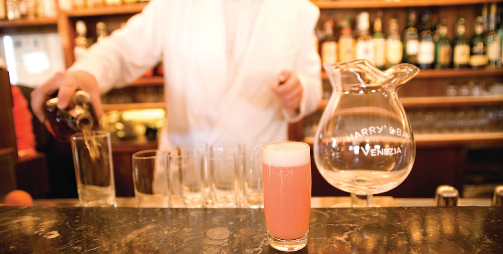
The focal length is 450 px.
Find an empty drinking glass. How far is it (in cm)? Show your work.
Location: (251, 175)
Endpoints: (250, 143), (253, 208)
Size in pixels = sqrt((253 - 250)**2 + (208 - 143)**2) = 65 px
Physical size ~ 11.2 cm
Depth = focal length * physical size / size in pixels = 450 * 11.2 / 65 = 77.5 cm
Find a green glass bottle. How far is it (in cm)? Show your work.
Location: (426, 43)
Endpoints: (425, 68), (426, 11)
Size in pixels = sqrt((426 - 425)**2 + (68 - 11)**2) = 57 px
Physical size ~ 25.0 cm
Depth = focal length * physical size / size in pixels = 450 * 25.0 / 57 = 197.4 cm
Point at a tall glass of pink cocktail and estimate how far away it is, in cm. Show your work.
Location: (287, 194)
Endpoints: (286, 141), (288, 250)
Size in pixels = sqrt((288 - 286)**2 + (250 - 141)**2) = 109 px
Physical size ~ 14.5 cm
Depth = focal length * physical size / size in pixels = 450 * 14.5 / 109 = 59.9 cm
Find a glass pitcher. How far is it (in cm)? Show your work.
Location: (365, 130)
Endpoints: (361, 206), (369, 62)
Size in pixels = sqrt((369 - 361)**2 + (206 - 62)**2) = 144 px
Physical size ~ 23.7 cm
Depth = focal length * physical size / size in pixels = 450 * 23.7 / 144 = 74.1 cm
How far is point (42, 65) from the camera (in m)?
2.324
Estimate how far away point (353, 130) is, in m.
0.747
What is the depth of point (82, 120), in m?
0.876
